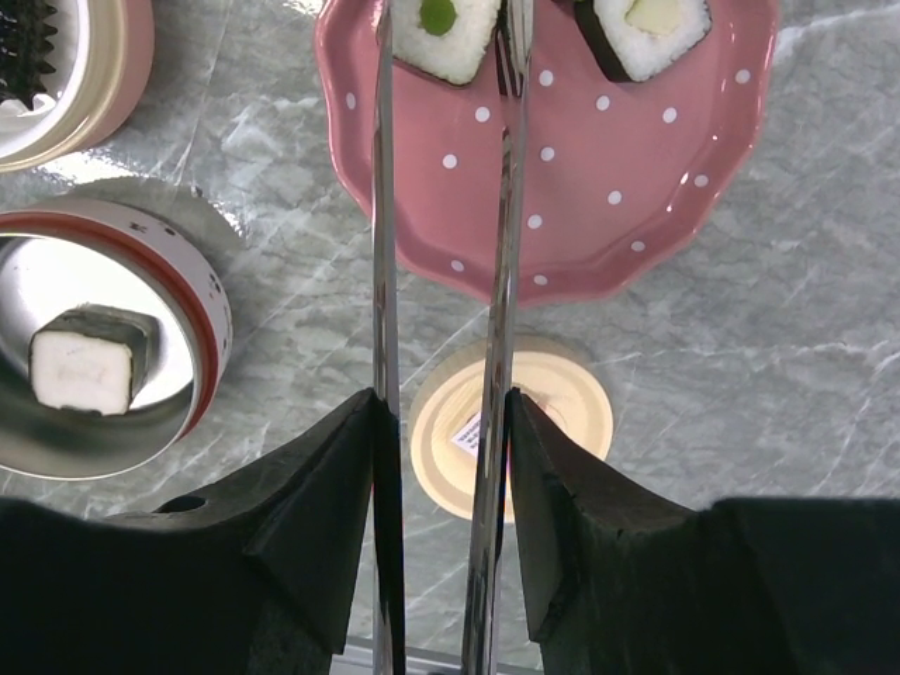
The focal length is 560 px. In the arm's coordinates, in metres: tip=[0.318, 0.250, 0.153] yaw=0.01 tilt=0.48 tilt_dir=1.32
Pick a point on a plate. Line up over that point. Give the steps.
Plate: at (629, 165)
Going straight down, the gripper lands at: (417, 273)
Gap right in the image ≈ 0.103 m
Gap up in the image ≈ 0.045 m
Image right, in the arm's axes = (cos(yaw), sin(yaw)) = (cos(0.01), sin(0.01)) = (1.000, 0.010)
Image up, in the arm's axes = (-sin(yaw), cos(yaw)) = (-0.010, 1.000)
Move = gap right * image right + gap up * image up = 0.103 * (1.000, 0.010) + 0.045 * (-0.010, 1.000) = (0.103, 0.046) m
Target = tip + move = (0.318, 0.250) + (0.103, 0.046) = (0.421, 0.296) m
Length of the move = sqrt(0.103^2 + 0.046^2) = 0.113 m
Lined up to begin with (within 0.02 m)? 0.113 >= 0.02, so no
